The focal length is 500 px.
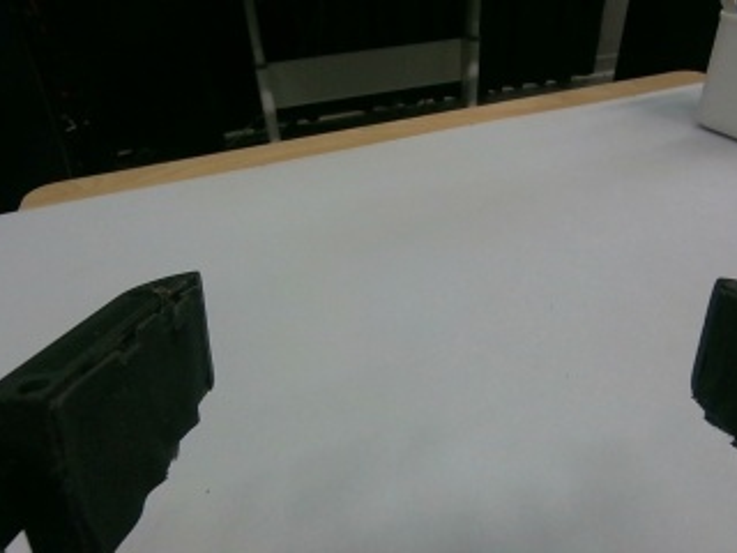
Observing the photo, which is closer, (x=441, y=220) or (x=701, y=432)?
(x=701, y=432)

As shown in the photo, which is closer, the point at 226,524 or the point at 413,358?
the point at 226,524

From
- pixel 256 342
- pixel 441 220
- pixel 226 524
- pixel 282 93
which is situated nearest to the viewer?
pixel 226 524

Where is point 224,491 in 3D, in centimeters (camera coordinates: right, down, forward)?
(-5.3, 8.0, 19.0)

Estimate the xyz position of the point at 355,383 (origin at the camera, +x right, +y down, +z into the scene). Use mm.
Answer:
(-5, 48, 228)

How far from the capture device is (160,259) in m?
0.321

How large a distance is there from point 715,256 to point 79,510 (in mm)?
328

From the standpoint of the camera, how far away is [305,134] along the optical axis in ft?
6.991

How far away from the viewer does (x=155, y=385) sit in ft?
0.246

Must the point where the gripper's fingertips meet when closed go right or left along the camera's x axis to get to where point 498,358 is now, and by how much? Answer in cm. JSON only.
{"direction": "right", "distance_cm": 4.4}

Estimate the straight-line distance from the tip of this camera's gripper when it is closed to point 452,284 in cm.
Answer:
16.9

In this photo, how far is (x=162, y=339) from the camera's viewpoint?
0.252ft

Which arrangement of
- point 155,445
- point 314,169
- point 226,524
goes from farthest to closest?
point 314,169 → point 226,524 → point 155,445

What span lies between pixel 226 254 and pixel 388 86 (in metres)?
1.615

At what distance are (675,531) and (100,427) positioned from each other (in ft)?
0.600

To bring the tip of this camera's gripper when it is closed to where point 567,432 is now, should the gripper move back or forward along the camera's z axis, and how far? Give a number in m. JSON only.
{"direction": "forward", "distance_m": 0.085}

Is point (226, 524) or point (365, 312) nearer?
point (226, 524)

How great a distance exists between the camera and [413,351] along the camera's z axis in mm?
240

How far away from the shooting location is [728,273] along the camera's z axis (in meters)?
0.269

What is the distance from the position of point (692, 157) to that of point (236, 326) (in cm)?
37.5

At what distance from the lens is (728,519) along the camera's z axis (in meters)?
0.164

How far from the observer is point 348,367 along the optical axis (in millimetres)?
236

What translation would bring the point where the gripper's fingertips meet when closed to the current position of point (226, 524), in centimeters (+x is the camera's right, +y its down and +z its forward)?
(-6.8, 8.0, 6.8)

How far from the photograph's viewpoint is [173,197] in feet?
1.276

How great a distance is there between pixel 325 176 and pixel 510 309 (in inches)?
8.04

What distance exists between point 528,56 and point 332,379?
2452 mm

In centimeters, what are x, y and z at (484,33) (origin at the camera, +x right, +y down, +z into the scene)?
(52.0, -108.4, 218.7)
